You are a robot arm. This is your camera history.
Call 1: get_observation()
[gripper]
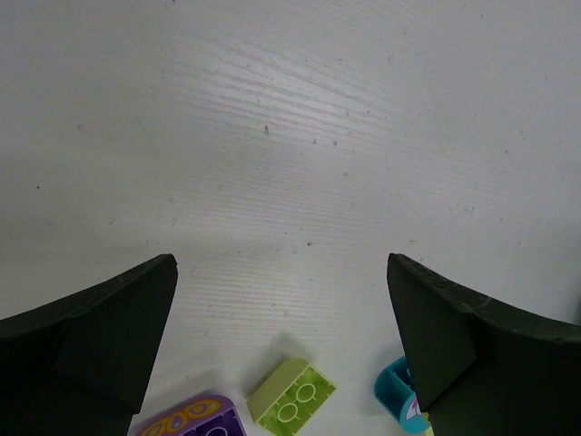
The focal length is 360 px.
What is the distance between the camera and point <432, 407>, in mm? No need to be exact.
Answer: The camera sees point <432, 407> at a depth of 103 millimeters.
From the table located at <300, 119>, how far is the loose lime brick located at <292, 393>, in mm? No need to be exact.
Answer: The estimated distance from the loose lime brick located at <292, 393> to the table located at <300, 119> is 164 millimeters.
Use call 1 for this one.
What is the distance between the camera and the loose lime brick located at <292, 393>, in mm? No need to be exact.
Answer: Measured from the camera, the loose lime brick located at <292, 393> is 218 millimeters away.
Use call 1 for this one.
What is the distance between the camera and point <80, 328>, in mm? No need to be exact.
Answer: The distance between the lens and point <80, 328> is 85 millimeters.
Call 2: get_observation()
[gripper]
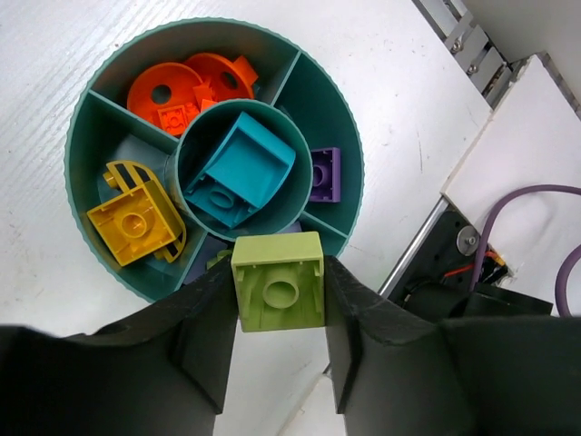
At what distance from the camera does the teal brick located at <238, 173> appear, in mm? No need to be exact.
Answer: The teal brick located at <238, 173> has a depth from the camera of 160 millimeters.
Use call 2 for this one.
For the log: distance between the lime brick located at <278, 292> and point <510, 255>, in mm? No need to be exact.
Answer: Straight-line distance, the lime brick located at <278, 292> to point <510, 255>: 354 millimeters.
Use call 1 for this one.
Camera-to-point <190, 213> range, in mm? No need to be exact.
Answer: Seen from the camera, point <190, 213> lies at a depth of 189 millimeters.
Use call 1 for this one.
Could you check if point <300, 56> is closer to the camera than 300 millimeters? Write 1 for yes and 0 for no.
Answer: 1
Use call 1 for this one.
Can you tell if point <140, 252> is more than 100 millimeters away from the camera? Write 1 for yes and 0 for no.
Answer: 1
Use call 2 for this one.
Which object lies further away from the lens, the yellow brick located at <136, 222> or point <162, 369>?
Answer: Ranking the yellow brick located at <136, 222> and point <162, 369> by depth, the farther comes out as the yellow brick located at <136, 222>.
